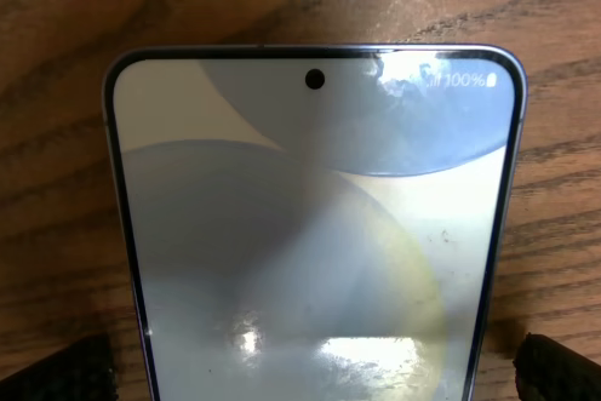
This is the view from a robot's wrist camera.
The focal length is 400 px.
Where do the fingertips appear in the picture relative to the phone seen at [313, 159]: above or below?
Below.
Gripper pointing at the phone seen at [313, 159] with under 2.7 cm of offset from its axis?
No.
